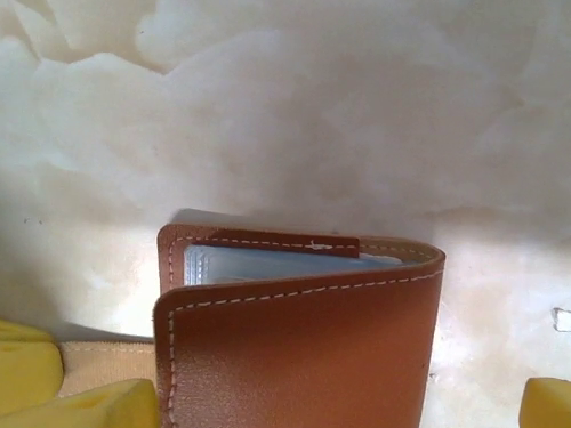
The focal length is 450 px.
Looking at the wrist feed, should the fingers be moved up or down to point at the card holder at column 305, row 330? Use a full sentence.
Seen from the hand camera, aiming at the card holder calls for a shift up.
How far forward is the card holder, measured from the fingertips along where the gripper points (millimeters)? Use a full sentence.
In the gripper's forward direction, the gap from the tips to the card holder measures 10mm.
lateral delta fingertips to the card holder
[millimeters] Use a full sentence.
The lateral offset of the card holder from the gripper fingertips is 8mm to the left.
